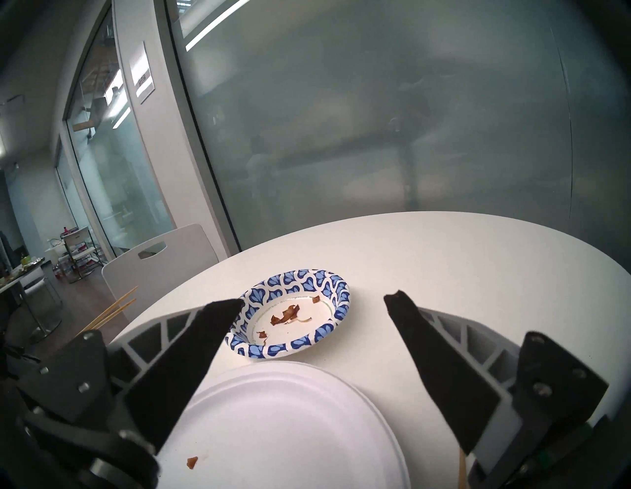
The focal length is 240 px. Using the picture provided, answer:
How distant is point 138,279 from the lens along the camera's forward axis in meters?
0.863

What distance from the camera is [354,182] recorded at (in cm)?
82.2

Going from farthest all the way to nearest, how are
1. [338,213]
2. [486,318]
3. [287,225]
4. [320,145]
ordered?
[287,225]
[338,213]
[320,145]
[486,318]

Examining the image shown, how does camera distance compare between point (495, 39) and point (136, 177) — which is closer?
point (495, 39)

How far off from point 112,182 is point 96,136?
502 mm

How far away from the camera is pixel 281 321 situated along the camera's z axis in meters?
0.360

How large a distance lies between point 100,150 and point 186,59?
196.0cm

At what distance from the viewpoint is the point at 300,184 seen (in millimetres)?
941

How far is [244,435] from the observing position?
196mm

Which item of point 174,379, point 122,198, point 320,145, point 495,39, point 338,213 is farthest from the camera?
point 122,198

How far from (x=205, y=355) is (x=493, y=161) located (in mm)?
752

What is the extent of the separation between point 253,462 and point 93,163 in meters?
3.480

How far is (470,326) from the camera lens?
2.90 inches

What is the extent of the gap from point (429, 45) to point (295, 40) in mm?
423

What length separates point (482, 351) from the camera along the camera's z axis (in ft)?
0.215

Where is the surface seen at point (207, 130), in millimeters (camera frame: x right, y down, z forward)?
(-489, -509, 1071)

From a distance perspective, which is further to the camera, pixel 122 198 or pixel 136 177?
pixel 122 198

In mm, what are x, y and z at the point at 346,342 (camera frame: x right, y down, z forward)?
(44, 131, 295)

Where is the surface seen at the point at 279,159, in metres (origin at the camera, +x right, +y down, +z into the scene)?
(-0.130, -0.314, 0.937)

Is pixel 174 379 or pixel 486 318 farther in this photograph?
pixel 486 318

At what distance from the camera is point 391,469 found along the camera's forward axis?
130 millimetres

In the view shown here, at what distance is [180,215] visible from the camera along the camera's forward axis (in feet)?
4.626

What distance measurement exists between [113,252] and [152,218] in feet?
7.680
